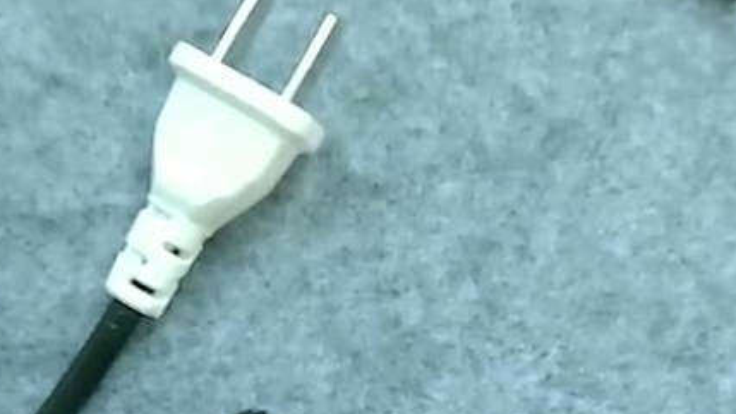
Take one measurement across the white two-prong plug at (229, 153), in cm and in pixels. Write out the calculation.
True span ≈ 2.0 cm
Edge pixels: (155, 133), (286, 170)
Span in the image = √((286 − 155)² + (170 − 133)²) = 136 px
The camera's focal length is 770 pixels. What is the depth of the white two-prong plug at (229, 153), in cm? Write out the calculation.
Depth = focal length × true span ÷ span in the image = 770 × 2.0 ÷ 136 = 11.3 cm
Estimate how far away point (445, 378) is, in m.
0.12
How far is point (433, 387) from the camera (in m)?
0.12
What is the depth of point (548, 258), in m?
0.13
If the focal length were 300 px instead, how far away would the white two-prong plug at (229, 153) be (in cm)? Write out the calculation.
Depth = focal length × true span ÷ span in the image = 300 × 2.0 ÷ 136 = 4.4 cm
